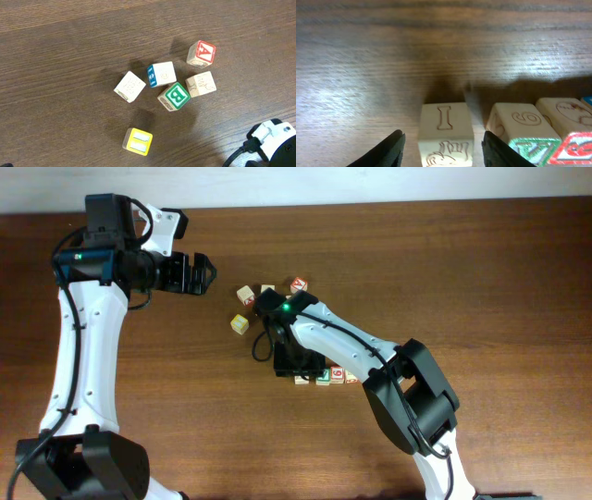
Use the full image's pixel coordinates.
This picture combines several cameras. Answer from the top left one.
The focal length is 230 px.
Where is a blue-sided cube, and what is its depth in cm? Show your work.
Pixel: (162, 74)
Opposite edges: (148, 77), (174, 70)
Size in the image = sqrt((174 - 148)^2 + (77 - 70)^2) = 27 px
Physical size: about 4.0 cm
Depth = focal length * physical size / size in the image = 230 * 4.0 / 27 = 34.1 cm
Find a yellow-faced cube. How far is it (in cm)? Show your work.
Pixel: (138, 141)
Opposite edges: (125, 137), (150, 145)
Size in the image = sqrt((150 - 125)^2 + (145 - 137)^2) = 26 px
Physical size: about 3.5 cm
Depth = focal length * physical size / size in the image = 230 * 3.5 / 26 = 31.0 cm
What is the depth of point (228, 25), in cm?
40.8
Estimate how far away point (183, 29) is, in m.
0.385
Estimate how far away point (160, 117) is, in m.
0.351
